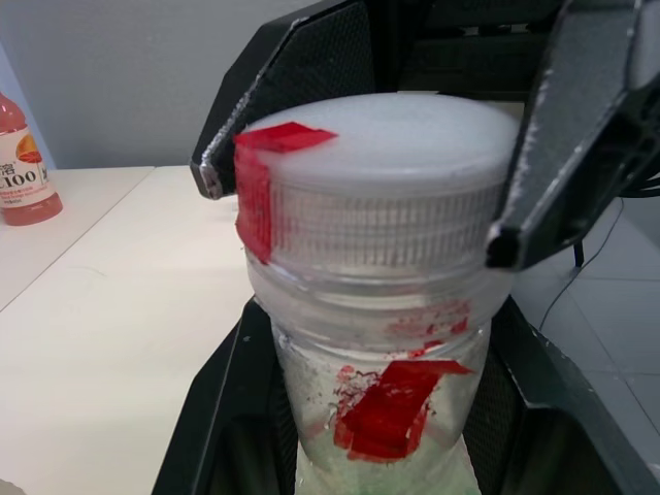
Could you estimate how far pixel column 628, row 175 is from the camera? approximately 6.1 cm
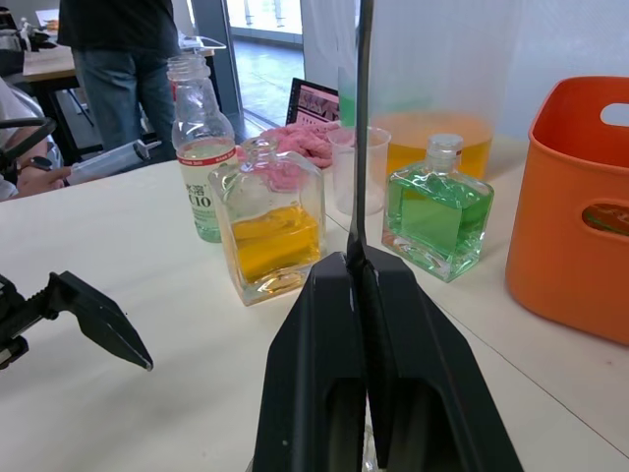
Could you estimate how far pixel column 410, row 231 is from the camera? approximately 39.6 cm
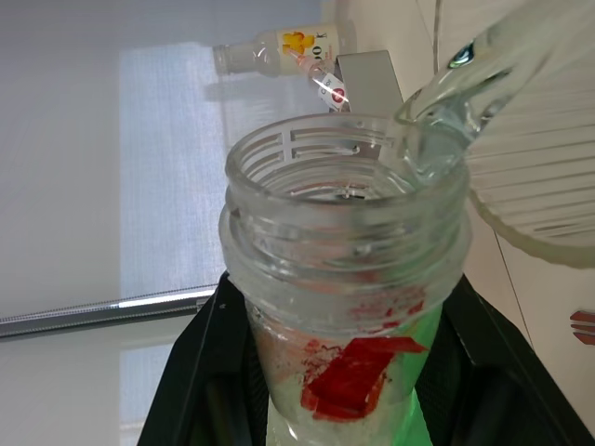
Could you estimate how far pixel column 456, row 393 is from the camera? approximately 6.1 cm
